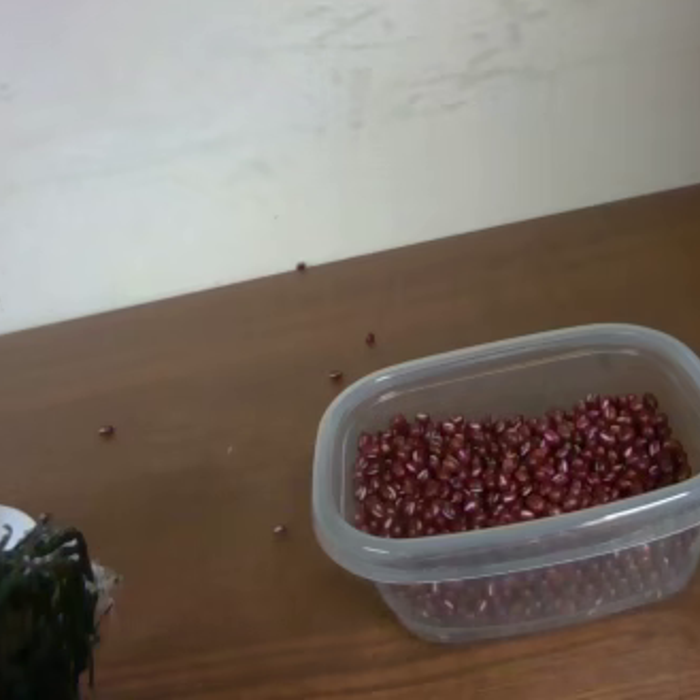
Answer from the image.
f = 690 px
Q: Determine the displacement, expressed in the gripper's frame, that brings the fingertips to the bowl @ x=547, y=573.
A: right: 40 mm / down: 113 mm / forward: 113 mm
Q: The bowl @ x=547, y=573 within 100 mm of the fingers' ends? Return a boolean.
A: false
